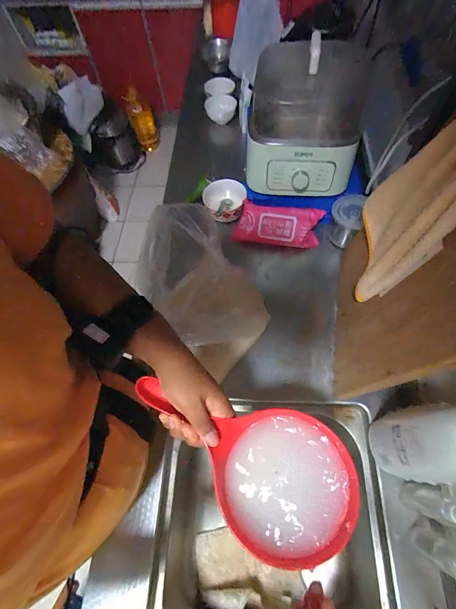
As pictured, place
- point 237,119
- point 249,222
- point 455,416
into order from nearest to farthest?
point 455,416 < point 249,222 < point 237,119

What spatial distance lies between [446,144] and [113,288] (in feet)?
1.439

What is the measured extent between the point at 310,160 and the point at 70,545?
685 mm

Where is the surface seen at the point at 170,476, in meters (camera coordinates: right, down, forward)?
(-0.100, 0.301, 0.496)

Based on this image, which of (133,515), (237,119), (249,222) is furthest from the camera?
(237,119)

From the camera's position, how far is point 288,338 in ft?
2.002

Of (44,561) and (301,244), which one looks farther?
(301,244)

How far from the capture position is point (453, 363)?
28.8 centimetres

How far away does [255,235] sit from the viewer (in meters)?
0.689

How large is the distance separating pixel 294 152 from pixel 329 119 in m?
0.240

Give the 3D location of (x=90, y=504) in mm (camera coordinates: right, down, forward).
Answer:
(-146, 214, 307)

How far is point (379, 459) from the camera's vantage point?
44.8 centimetres

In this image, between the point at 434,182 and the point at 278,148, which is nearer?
the point at 434,182

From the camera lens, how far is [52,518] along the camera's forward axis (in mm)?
245

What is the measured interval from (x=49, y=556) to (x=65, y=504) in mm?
44

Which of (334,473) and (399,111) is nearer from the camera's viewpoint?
(334,473)

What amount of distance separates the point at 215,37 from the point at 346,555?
1.726 metres

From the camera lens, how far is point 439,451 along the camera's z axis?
0.313 meters

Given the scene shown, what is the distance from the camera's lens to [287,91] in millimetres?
658

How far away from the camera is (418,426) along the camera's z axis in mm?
349

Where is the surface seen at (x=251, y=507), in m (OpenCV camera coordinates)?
(0.028, 0.233, 0.321)

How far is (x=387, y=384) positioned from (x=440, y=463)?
106 millimetres

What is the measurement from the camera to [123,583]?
1.444 feet
